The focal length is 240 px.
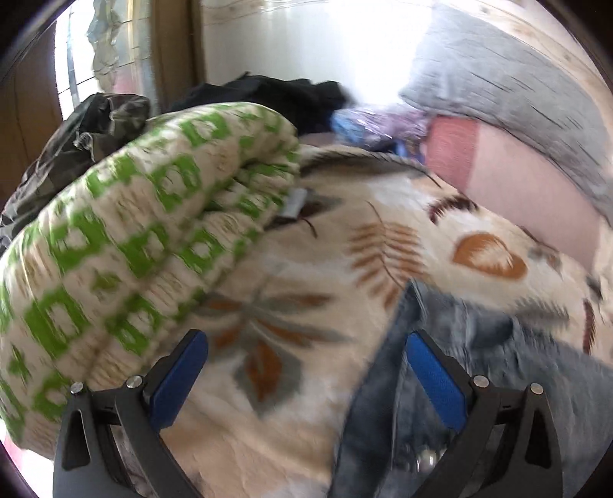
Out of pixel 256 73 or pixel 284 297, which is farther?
pixel 256 73

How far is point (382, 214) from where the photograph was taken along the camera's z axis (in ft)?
1.04

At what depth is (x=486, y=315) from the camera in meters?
0.19

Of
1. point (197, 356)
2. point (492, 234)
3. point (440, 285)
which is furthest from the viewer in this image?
point (492, 234)

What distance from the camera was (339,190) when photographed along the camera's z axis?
0.34 m

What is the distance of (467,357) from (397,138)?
42.6 cm

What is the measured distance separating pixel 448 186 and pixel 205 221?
412 mm

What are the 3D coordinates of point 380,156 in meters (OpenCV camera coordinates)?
(0.126, -0.181, 0.352)

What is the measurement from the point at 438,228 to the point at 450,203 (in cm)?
9.9

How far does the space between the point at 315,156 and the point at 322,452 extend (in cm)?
37.8

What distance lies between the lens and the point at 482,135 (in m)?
0.32

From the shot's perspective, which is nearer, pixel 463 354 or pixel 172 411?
pixel 172 411

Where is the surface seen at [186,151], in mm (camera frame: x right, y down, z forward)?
(-95, -90, 155)

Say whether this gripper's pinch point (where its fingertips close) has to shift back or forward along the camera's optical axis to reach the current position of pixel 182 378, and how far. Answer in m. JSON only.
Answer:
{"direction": "back", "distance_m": 0.053}

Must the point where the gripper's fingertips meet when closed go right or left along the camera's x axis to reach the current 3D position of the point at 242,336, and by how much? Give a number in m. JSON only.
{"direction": "left", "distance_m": 0.053}

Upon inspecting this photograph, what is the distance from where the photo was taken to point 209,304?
0.21m

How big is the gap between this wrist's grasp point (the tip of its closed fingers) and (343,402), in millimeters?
77

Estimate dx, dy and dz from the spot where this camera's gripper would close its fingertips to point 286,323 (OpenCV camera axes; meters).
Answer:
(-0.016, 0.018, 0.070)

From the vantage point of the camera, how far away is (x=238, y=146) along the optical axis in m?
0.20

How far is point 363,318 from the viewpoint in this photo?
0.21 m

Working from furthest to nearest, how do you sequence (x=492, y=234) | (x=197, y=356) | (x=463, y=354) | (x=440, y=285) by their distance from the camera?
1. (x=492, y=234)
2. (x=440, y=285)
3. (x=463, y=354)
4. (x=197, y=356)

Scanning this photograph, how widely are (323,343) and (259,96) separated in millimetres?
411

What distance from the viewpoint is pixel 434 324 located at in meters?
0.19

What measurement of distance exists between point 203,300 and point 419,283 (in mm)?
222

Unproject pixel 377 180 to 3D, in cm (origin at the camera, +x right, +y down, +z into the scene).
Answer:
(12.0, -14.0, 36.4)

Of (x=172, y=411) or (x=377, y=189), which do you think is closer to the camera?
(x=172, y=411)

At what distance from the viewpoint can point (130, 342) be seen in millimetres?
140
